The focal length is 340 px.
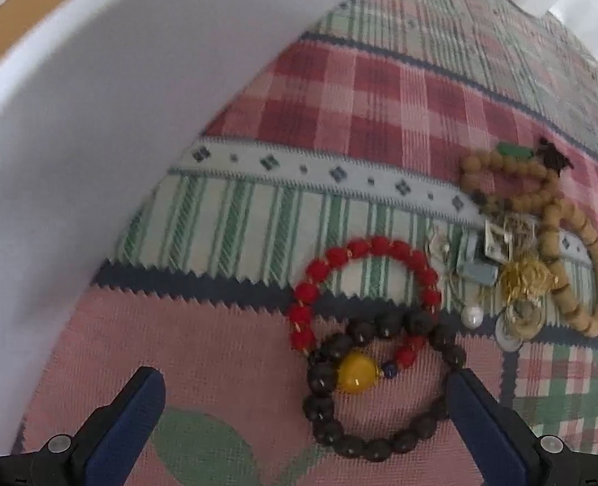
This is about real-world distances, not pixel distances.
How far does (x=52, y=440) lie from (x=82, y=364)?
0.07m

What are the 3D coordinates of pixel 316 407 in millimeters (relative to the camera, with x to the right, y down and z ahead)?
(7, 63, 121)

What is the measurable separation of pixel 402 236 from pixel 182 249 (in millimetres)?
101

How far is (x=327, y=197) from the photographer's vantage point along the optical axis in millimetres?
158

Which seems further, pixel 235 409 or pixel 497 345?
pixel 497 345

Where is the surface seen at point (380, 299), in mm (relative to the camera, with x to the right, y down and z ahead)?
(36, 25, 148)

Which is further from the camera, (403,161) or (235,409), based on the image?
(403,161)

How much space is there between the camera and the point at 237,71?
0.495 ft

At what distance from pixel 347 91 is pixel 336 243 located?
9.1 cm

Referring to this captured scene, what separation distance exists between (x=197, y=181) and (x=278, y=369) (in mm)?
90

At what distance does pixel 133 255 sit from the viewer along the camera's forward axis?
13.7 cm

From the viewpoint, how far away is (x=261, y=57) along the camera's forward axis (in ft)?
0.54

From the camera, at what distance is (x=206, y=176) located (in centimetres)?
15.2

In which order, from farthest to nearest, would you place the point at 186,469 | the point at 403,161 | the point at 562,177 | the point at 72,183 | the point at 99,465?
1. the point at 562,177
2. the point at 403,161
3. the point at 186,469
4. the point at 72,183
5. the point at 99,465

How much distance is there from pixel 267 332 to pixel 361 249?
0.05m

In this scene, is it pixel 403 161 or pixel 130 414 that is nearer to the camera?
pixel 130 414

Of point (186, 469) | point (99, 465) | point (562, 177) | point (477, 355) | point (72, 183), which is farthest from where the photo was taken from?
point (562, 177)

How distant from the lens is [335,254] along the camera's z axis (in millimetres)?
144

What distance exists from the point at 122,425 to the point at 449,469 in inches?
5.82

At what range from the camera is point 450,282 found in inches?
6.16

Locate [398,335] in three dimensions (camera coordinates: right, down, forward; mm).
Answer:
(44, 40, 142)

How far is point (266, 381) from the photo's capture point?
0.429ft

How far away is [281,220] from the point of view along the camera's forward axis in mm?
151
